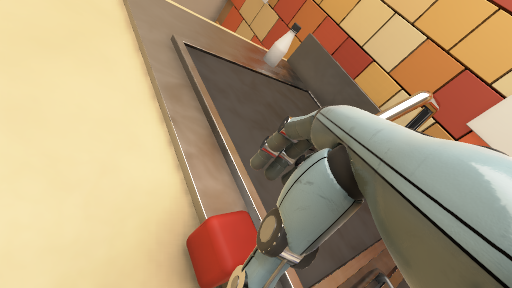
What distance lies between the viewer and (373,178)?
0.079 metres

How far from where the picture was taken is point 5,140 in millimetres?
198

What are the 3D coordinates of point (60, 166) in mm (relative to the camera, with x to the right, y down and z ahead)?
(-165, 19, 210)

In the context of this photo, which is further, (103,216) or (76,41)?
(76,41)

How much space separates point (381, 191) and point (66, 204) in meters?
0.224

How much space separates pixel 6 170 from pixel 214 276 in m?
0.175

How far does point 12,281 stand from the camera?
0.497 ft

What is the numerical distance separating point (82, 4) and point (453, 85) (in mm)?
817

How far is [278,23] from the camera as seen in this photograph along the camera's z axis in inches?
41.71

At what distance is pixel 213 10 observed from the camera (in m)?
1.364

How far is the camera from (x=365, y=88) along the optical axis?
79.6 cm

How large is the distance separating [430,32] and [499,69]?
0.188 m

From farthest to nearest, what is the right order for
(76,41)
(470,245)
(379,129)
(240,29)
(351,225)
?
1. (240,29)
2. (351,225)
3. (76,41)
4. (379,129)
5. (470,245)

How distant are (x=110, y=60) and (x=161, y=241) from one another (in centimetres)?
25.4

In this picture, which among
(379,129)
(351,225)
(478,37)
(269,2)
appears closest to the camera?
(379,129)

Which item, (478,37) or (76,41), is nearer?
(76,41)

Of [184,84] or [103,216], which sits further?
[184,84]

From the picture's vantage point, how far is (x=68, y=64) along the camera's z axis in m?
0.286

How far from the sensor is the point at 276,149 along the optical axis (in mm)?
225

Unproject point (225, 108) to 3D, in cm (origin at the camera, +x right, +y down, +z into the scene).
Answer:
(-4.9, -5.7, 40.2)

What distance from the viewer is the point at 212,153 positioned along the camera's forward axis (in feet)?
1.054

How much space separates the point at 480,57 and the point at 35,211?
0.868 m

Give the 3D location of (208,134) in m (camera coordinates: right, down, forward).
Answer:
(-0.065, -0.013, 0.342)
